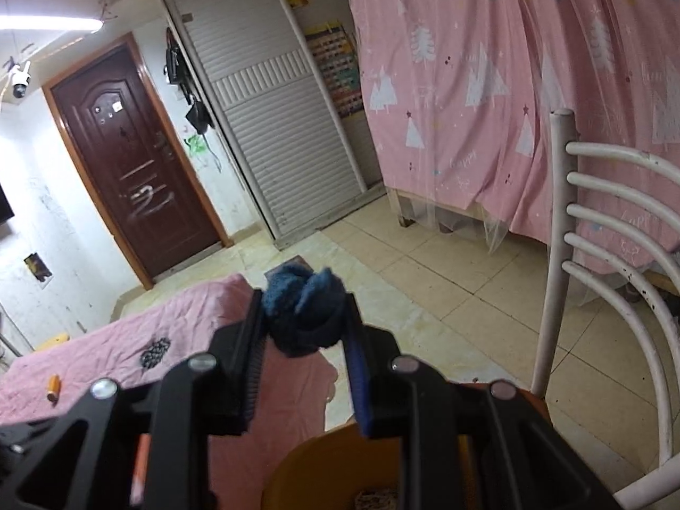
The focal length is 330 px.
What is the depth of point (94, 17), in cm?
135.1
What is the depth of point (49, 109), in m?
2.00
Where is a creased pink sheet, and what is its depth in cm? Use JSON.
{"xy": [499, 8], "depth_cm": 76.1}
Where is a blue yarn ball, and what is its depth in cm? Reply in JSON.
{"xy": [304, 304], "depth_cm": 10.5}
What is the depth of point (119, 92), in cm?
225.4
